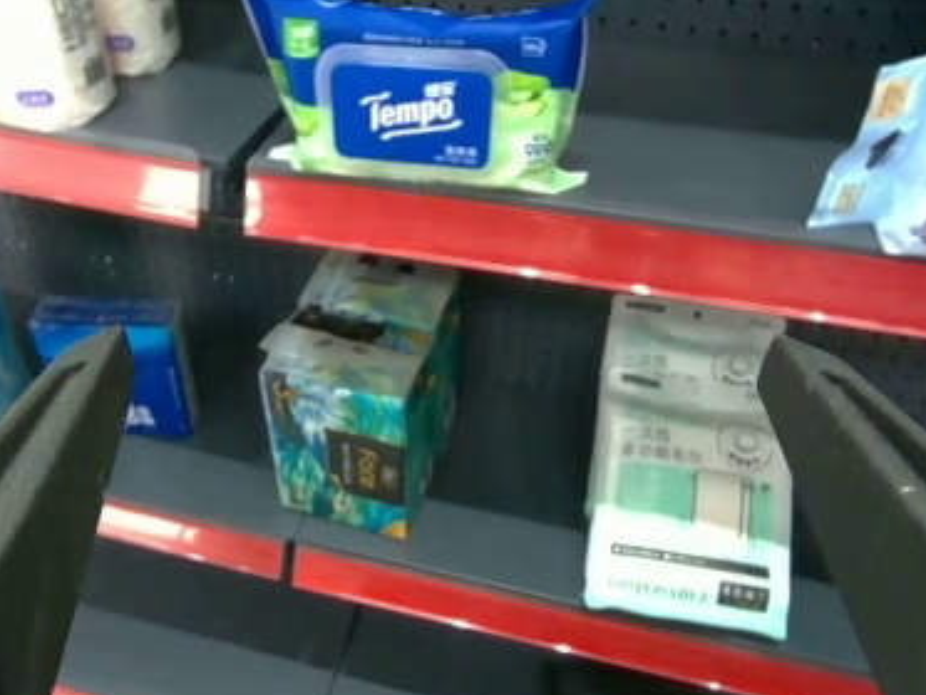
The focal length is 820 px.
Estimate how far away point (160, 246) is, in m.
0.939
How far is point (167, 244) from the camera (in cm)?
93.5
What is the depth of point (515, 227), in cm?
49.6
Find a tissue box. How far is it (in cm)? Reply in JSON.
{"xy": [70, 318], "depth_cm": 77.0}
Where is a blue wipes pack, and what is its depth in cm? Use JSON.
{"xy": [428, 95], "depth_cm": 47.1}
